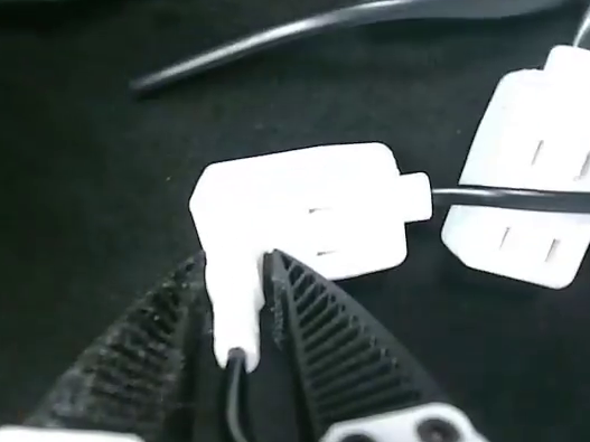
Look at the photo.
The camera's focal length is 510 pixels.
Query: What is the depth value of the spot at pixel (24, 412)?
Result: I'd estimate 15.2 centimeters.
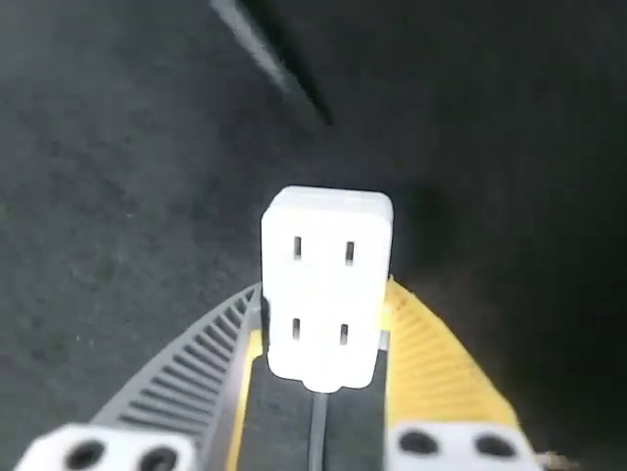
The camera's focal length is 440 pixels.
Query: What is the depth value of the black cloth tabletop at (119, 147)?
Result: I'd estimate 13.0 centimeters.
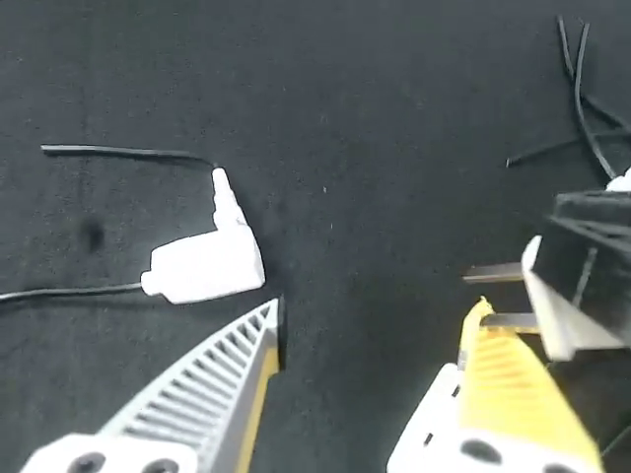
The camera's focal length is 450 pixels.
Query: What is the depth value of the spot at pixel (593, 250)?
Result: I'd estimate 9.0 centimeters.
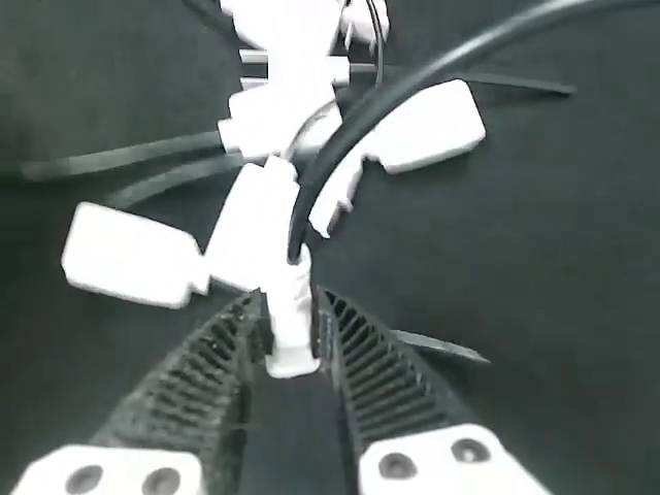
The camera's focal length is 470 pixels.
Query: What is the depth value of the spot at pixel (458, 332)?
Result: I'd estimate 22.9 centimeters.
